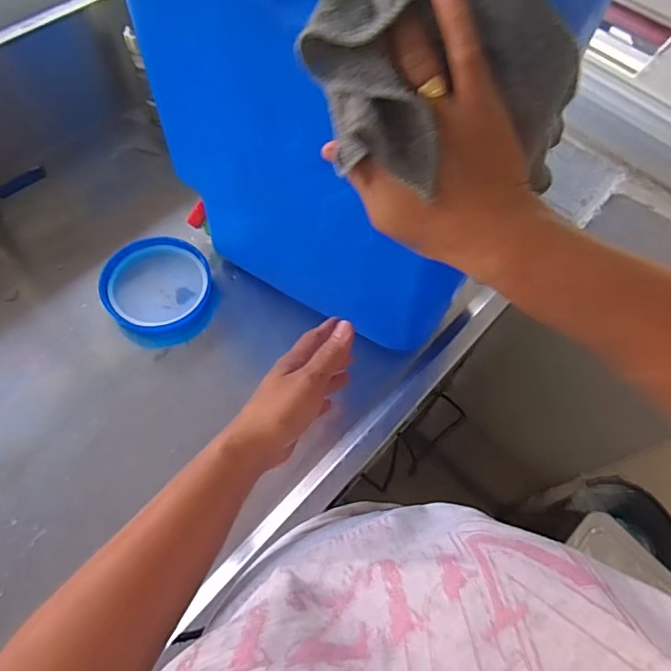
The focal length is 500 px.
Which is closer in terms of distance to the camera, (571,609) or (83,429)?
(571,609)

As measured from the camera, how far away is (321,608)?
24.9 centimetres

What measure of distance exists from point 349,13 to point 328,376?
0.240 metres

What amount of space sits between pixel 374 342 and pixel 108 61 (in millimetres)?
516

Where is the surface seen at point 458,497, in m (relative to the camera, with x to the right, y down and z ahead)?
(0.328, 0.433, 1.359)

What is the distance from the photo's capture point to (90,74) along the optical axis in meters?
0.651

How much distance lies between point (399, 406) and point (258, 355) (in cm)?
17.0

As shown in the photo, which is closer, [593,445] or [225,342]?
[225,342]

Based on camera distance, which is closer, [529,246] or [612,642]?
[612,642]

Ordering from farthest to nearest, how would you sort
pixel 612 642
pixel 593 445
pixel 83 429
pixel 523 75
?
pixel 593 445 > pixel 83 429 > pixel 523 75 > pixel 612 642

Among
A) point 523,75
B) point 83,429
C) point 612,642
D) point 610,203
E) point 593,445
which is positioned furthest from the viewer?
point 593,445

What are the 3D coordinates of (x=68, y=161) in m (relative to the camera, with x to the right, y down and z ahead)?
(-0.350, -0.229, 0.653)

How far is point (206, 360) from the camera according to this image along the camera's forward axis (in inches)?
22.66

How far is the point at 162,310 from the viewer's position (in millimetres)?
589

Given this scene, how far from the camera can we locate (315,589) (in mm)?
264

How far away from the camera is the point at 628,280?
0.273 m

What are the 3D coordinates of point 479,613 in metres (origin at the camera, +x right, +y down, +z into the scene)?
(0.061, 0.118, 0.216)

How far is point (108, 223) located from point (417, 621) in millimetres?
664

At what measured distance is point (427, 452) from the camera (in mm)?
1365

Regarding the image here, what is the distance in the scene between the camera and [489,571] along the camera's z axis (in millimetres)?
229

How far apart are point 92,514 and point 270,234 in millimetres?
330

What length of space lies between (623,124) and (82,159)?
67.0 centimetres

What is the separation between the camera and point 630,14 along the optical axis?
1226 millimetres
